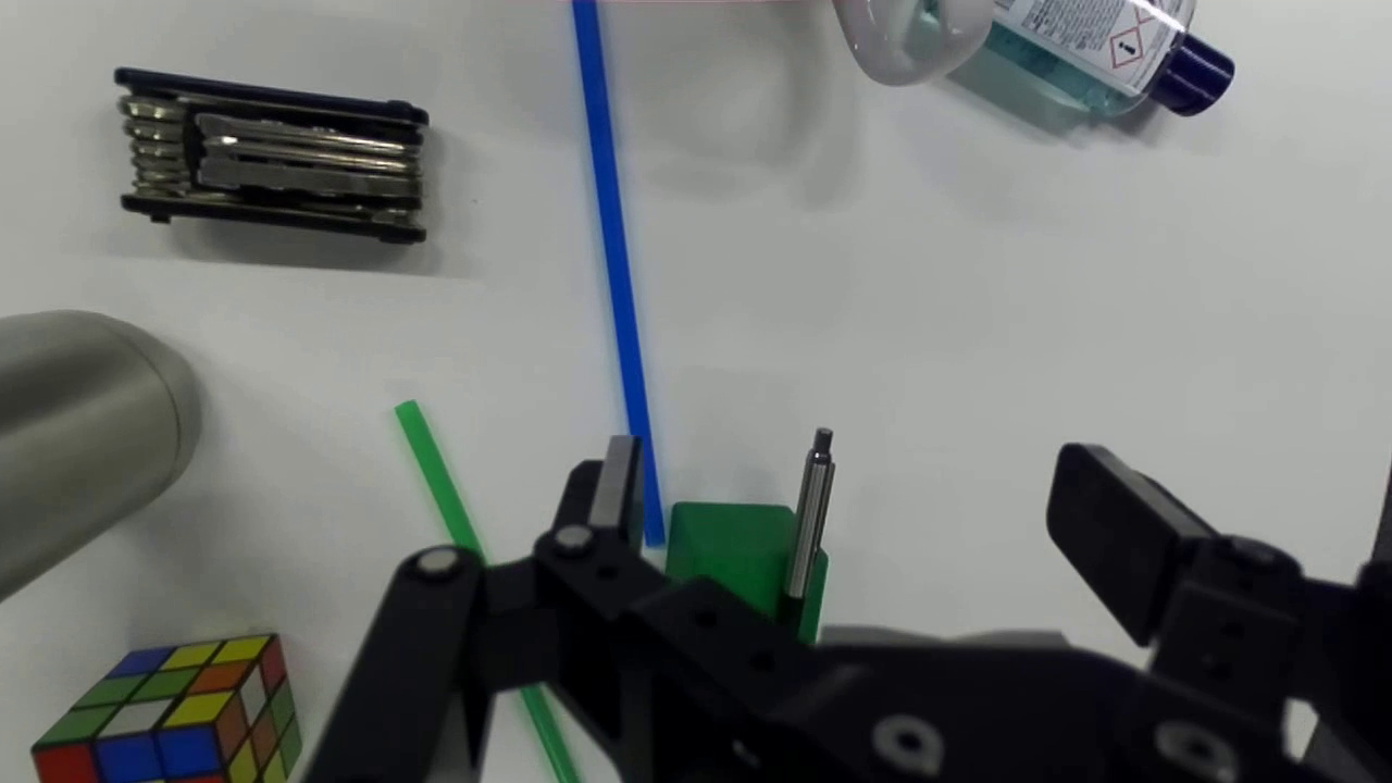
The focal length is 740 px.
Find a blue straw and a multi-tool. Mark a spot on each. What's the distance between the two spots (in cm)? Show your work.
Blue straw: at (614, 238), depth ~ 27.4 cm
Multi-tool: at (272, 162), depth ~ 22.4 cm
Gap in the image plane ~ 9.9 cm
Depth gap = 27.4 - 22.4 = 5.0 cm
Straight-line distance = sqrt(gap in the image plane**2 + depth gap**2) = sqrt(9.9**2 + 5.0**2) = 11.1 cm
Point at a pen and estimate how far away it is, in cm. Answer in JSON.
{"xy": [812, 510], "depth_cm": 25.1}
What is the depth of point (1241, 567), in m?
0.108
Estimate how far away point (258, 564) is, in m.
0.281
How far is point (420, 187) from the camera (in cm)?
25.0
